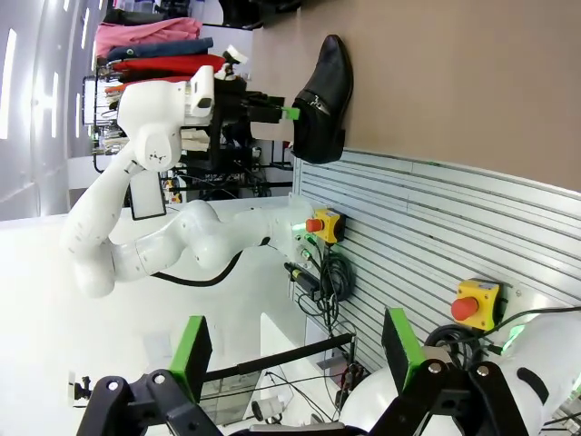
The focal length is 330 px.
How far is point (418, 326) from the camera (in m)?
0.703
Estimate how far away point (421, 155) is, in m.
0.497
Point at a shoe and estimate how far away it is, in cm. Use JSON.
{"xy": [324, 97], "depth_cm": 60.8}
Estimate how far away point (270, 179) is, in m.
3.215
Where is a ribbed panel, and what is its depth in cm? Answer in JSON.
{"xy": [427, 218], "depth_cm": 66.2}
